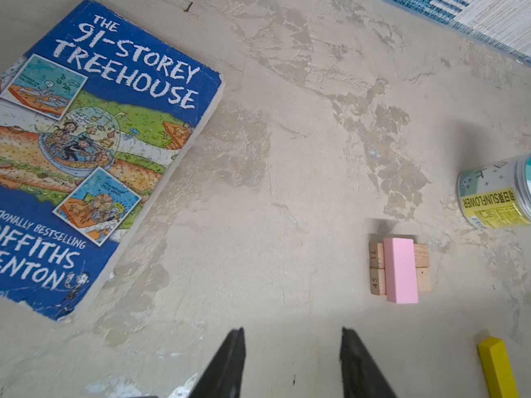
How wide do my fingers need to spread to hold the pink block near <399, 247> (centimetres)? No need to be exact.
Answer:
3 centimetres
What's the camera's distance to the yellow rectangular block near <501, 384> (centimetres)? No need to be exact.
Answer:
32 centimetres
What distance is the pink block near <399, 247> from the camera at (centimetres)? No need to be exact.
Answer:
29 centimetres
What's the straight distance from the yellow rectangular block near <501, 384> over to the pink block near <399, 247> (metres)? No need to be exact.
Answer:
0.21 metres
